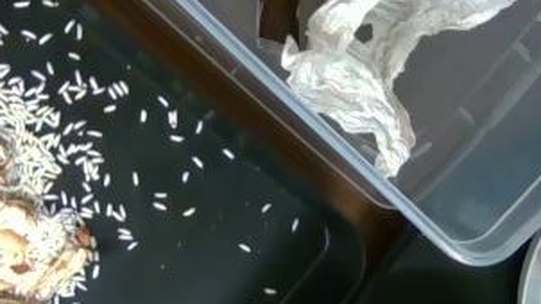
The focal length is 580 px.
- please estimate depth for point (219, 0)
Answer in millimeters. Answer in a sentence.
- Point (219, 0) appears at a camera distance of 295 millimeters.
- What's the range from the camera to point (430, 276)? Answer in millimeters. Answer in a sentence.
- Measured from the camera, point (430, 276) is 317 millimeters away.
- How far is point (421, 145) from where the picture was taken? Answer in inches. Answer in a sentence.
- From the viewpoint of this photo, point (421, 145) is 12.2 inches away.
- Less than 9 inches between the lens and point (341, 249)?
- nope
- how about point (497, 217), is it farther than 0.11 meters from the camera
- yep
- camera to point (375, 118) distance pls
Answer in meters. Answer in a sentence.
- Along the camera's viewing axis, point (375, 118) is 0.283 meters out.
